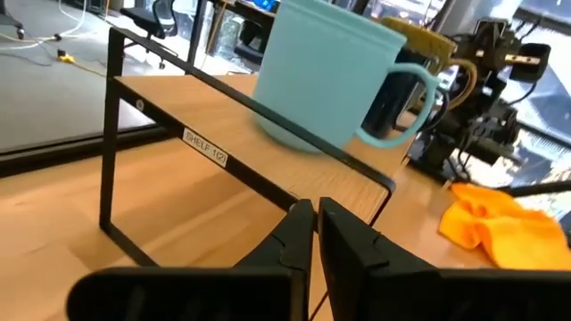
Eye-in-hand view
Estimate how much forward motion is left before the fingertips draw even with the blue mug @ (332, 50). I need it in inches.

3.5 in

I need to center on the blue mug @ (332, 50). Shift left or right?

right

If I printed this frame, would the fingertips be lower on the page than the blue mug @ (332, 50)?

yes

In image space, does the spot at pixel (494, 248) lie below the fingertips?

yes

